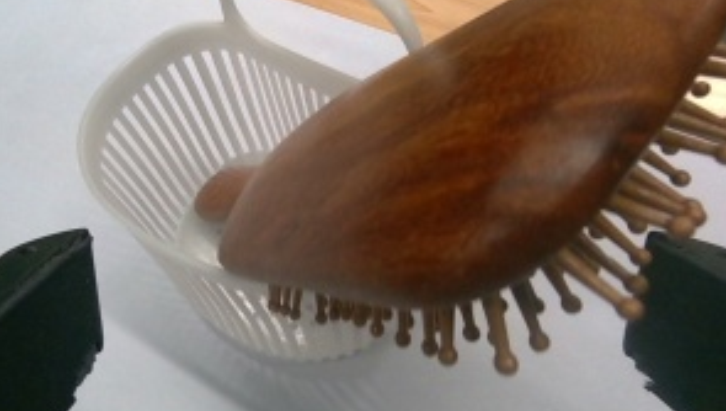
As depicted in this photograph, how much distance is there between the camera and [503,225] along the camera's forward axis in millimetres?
65

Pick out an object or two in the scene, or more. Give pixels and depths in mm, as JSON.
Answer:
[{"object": "basket", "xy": [163, 134], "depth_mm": 232}]

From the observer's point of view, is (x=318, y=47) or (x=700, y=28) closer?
(x=700, y=28)

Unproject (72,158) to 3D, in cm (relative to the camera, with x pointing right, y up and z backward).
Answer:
(-17.5, 2.8, -30.8)

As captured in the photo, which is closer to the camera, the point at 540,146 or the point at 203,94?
the point at 540,146

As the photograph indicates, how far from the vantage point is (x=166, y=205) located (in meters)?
0.245

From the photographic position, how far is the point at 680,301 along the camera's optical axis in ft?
0.274

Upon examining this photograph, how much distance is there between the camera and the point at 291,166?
12.7 cm

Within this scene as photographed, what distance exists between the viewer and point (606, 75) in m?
0.071

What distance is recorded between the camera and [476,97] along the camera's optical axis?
8.0 cm

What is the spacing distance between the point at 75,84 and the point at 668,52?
1.184 feet

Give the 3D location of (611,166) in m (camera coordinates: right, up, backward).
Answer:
(0.029, 0.005, -0.066)

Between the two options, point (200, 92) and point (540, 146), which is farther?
point (200, 92)

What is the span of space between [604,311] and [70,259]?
0.226m

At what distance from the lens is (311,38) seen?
354mm

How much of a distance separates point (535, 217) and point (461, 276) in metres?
0.011

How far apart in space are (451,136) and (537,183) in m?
0.016

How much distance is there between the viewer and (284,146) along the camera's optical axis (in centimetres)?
14.7
